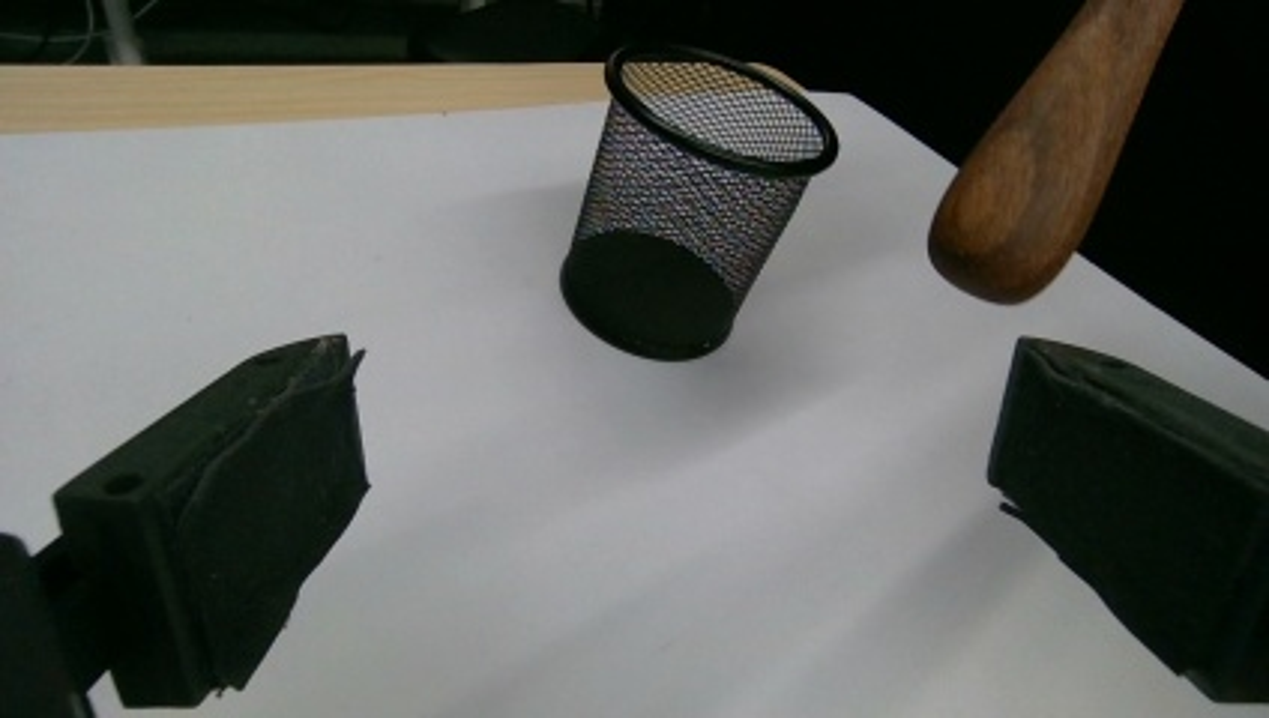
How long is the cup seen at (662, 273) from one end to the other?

Around 12.6 centimeters long.

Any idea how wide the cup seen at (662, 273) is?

roughly 7.5 centimeters

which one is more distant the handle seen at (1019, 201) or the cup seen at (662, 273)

The farther one is the cup.

